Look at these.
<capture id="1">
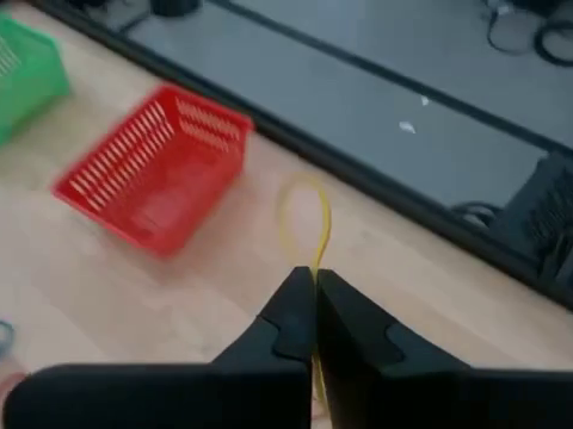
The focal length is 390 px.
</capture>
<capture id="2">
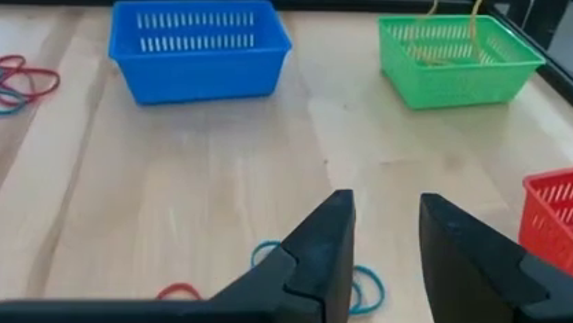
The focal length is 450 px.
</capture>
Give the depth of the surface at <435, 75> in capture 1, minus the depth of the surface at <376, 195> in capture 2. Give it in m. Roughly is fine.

1.3 m

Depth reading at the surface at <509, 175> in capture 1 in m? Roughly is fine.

1.4 m

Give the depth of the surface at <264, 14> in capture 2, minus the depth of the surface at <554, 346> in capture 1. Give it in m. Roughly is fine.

0.2 m

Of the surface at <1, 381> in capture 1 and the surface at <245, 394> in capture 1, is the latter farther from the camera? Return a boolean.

False

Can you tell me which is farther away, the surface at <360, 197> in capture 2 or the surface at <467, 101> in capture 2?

The surface at <467, 101> in capture 2

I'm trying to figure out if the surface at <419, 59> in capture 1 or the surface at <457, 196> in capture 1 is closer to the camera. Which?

The surface at <457, 196> in capture 1

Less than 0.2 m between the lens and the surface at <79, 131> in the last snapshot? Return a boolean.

False

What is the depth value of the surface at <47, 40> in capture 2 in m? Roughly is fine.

0.5 m

